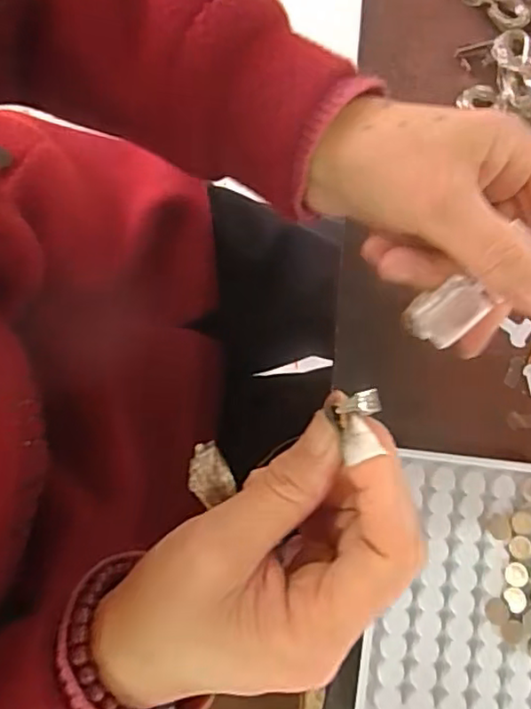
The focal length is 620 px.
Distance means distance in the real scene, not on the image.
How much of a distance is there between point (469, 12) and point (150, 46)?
8.99 inches

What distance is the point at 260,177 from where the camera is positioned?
26.2 cm

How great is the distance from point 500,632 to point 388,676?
2.31 inches

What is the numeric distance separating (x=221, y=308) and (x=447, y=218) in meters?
0.273

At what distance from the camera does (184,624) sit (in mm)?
209

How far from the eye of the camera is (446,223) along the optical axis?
211 mm

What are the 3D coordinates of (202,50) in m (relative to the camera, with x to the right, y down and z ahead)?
(-0.022, -0.116, 0.229)

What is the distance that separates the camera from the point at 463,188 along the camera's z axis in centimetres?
21.2

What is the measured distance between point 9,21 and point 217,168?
98 millimetres

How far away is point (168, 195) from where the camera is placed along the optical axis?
0.449 meters

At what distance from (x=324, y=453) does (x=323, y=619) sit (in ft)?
0.160

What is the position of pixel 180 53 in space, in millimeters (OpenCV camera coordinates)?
(-31, -115, 232)

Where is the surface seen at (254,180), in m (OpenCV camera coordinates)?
(-0.003, -0.078, 0.270)

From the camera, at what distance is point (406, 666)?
0.316 metres

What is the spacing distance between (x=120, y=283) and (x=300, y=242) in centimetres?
13.2

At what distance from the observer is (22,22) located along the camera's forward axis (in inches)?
10.04

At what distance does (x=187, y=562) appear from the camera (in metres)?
0.211

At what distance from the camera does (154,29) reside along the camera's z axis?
232 mm
